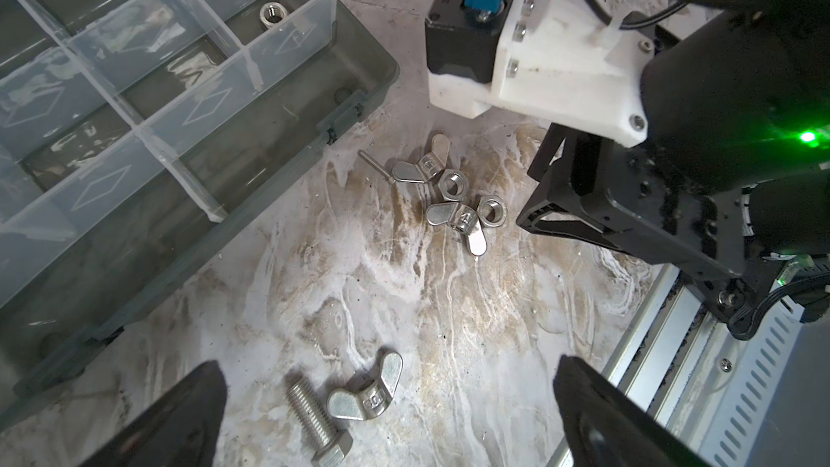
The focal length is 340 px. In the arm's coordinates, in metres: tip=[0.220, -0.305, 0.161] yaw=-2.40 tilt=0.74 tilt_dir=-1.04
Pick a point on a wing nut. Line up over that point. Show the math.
Wing nut: pixel (366, 394)
Where the gripper would land: (351, 323)
Gap right in the image ≈ 0.009 m
Gap up in the image ≈ -0.039 m
Image right, in the arm's axes = (cos(yaw), sin(yaw)) = (cos(-2.40), sin(-2.40)) = (-0.737, -0.675)
Image up, in the arm's axes = (-sin(yaw), cos(yaw)) = (0.675, -0.737)
Move = gap right × image right + gap up × image up = 0.009 × (-0.737, -0.675) + (-0.039) × (0.675, -0.737) = (-0.033, 0.023) m
Target = tip + move = (0.220, -0.305) + (-0.033, 0.023) = (0.187, -0.282) m
Length of the move = √((-0.033)² + 0.023²) = 0.040 m
Lined up already (within 0.02 m)? 0.040 ≥ 0.02, so no
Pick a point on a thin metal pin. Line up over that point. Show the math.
Thin metal pin: pixel (377, 167)
Where the gripper would land: (351, 323)
Gap right in the image ≈ 0.017 m
Gap up in the image ≈ 0.108 m
Image right, in the arm's axes = (cos(yaw), sin(yaw)) = (cos(-2.40), sin(-2.40)) = (-0.737, -0.675)
Image up, in the arm's axes = (-sin(yaw), cos(yaw)) = (0.675, -0.737)
Move = gap right × image right + gap up × image up = 0.017 × (-0.737, -0.675) + 0.108 × (0.675, -0.737) = (0.060, -0.091) m
Target = tip + move = (0.220, -0.305) + (0.060, -0.091) = (0.280, -0.396) m
Length of the move = √(0.060² + (-0.091)²) = 0.109 m
Lined up already (within 0.02 m)? 0.109 ≥ 0.02, so no
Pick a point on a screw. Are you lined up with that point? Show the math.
Screw: pixel (318, 418)
Where the gripper would land: (351, 323)
Gap right in the image ≈ -0.020 m
Gap up in the image ≈ -0.050 m
Image right, in the arm's axes = (cos(yaw), sin(yaw)) = (cos(-2.40), sin(-2.40)) = (-0.737, -0.675)
Image up, in the arm's axes = (-sin(yaw), cos(yaw)) = (0.675, -0.737)
Move = gap right × image right + gap up × image up = -0.020 × (-0.737, -0.675) + (-0.050) × (0.675, -0.737) = (-0.019, 0.050) m
Target = tip + move = (0.220, -0.305) + (-0.019, 0.050) = (0.201, -0.255) m
Length of the move = √((-0.019)² + 0.050²) = 0.053 m
Lined up (within 0.02 m)? 0.053 ≥ 0.02, so no
